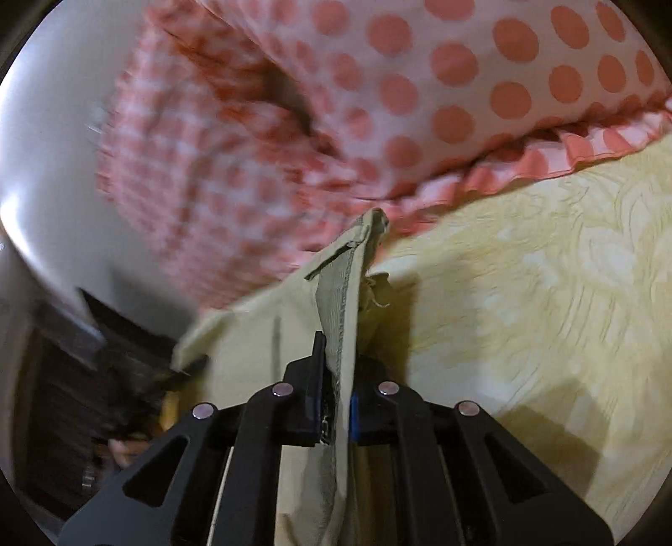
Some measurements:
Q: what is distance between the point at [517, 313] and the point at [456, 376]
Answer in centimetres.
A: 4.0 cm
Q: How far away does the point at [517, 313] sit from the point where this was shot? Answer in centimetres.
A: 9.4 cm
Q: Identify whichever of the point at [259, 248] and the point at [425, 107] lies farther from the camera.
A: the point at [259, 248]
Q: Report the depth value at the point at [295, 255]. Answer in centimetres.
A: 28.2 cm
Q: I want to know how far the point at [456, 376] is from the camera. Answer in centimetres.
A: 10.3 cm
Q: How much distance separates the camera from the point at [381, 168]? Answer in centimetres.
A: 19.6 cm
